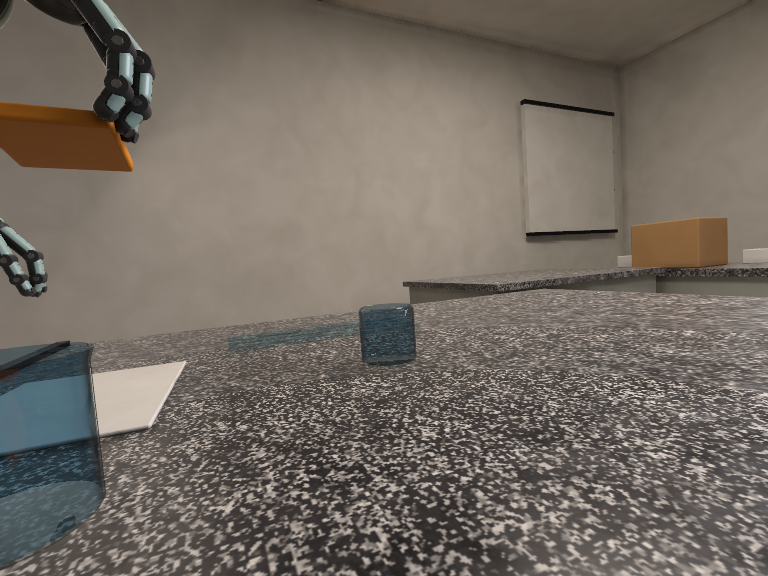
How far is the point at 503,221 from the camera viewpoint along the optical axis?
3924 mm

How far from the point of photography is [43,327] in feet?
7.955

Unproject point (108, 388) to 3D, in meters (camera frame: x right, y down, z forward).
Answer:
(-0.424, 0.155, 0.583)

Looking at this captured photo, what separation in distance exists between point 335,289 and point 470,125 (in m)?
2.109

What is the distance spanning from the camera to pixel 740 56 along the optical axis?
3.548 metres

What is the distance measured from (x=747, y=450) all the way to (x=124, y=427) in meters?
0.592

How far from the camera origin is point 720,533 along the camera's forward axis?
0.218 m

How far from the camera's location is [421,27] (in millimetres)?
3470

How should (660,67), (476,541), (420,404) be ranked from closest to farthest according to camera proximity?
(476,541) < (420,404) < (660,67)

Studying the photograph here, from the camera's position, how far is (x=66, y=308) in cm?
247.0

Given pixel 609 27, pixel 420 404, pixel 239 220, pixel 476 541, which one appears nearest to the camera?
pixel 476 541

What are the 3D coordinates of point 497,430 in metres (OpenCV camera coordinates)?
(0.110, 0.138, 0.367)

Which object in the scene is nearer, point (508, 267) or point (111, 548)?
point (111, 548)

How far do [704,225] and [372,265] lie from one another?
2411 millimetres

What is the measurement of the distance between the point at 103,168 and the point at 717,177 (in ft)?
16.667

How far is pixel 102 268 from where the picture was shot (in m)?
2.542

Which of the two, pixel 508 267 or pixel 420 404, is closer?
pixel 420 404

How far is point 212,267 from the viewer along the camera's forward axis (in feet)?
9.241

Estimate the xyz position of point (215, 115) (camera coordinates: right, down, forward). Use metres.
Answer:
(-1.244, -1.274, 2.795)

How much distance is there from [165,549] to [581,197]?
4837 mm

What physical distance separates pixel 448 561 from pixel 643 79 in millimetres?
5662

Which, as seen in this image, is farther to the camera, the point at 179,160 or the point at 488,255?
the point at 488,255

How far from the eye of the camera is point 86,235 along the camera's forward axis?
2502 millimetres
